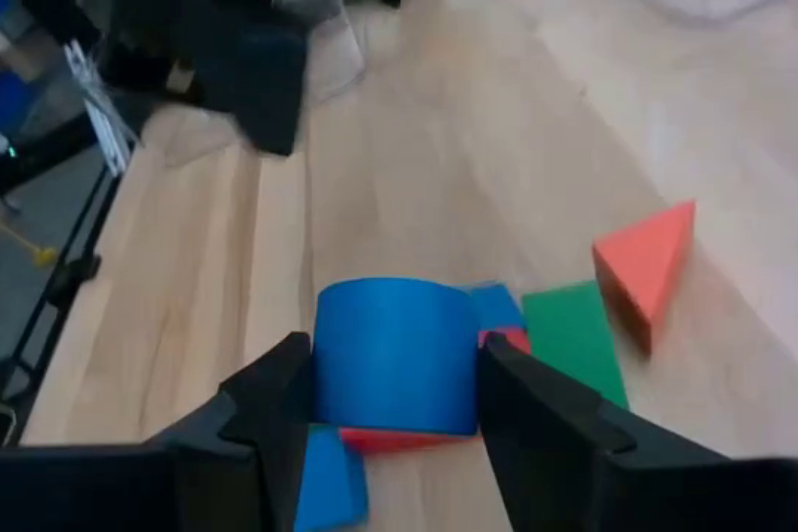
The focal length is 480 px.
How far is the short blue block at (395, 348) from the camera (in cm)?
9.2
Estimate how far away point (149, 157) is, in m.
0.53
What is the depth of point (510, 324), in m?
0.21
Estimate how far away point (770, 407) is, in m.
0.16
